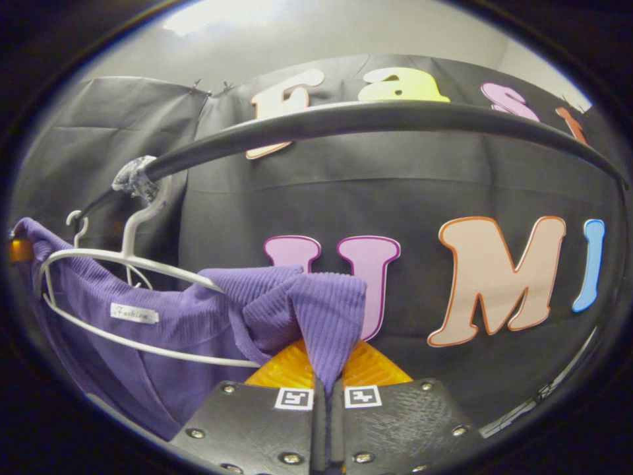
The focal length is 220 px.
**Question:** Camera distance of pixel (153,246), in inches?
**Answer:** 19.1 inches

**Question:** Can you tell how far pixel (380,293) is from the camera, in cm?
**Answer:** 37.9 centimeters

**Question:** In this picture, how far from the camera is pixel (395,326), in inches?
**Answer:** 14.6 inches

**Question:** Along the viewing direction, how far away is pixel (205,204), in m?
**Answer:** 0.552 meters

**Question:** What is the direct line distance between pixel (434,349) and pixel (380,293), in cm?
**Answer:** 19.8 centimeters

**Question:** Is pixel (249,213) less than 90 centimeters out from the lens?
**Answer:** yes

